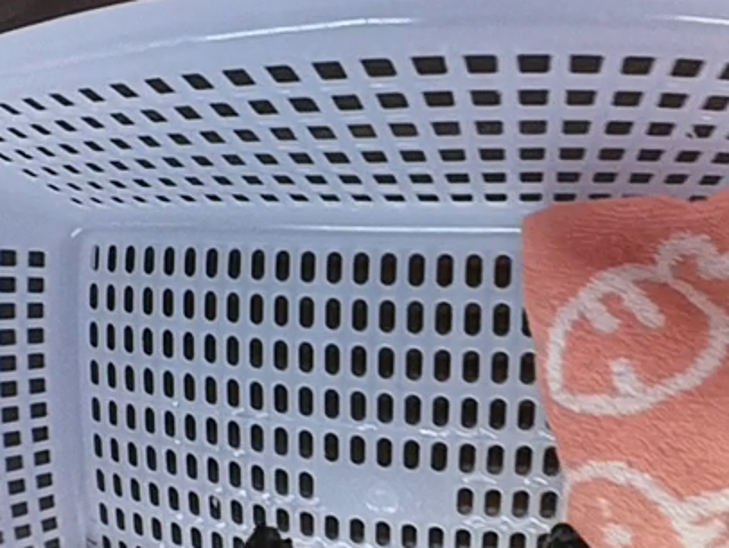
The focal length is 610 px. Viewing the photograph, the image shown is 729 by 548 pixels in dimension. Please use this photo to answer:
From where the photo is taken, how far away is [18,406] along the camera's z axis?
0.711ft

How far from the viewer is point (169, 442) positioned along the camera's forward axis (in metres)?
0.231

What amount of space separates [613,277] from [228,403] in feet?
0.475

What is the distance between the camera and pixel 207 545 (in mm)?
228

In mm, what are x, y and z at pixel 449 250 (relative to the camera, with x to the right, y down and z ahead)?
(28, -8, 200)

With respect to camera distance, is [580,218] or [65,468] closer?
[580,218]

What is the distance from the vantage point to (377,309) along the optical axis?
207 millimetres

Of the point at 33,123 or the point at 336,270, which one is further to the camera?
the point at 336,270

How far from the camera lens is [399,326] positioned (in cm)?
20.5

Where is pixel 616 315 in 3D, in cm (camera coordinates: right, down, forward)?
(6.6, 1.2, 15.0)

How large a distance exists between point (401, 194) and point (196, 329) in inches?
3.85

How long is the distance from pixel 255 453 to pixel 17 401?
0.331ft

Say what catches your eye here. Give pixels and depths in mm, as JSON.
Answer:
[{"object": "roll", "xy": [674, 396], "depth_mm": 138}]

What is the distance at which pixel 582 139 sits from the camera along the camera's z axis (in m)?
0.138

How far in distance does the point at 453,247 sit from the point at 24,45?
143 millimetres

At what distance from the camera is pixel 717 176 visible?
14.5 centimetres

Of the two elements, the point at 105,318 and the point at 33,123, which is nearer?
the point at 33,123

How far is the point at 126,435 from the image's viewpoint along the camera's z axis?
236 millimetres
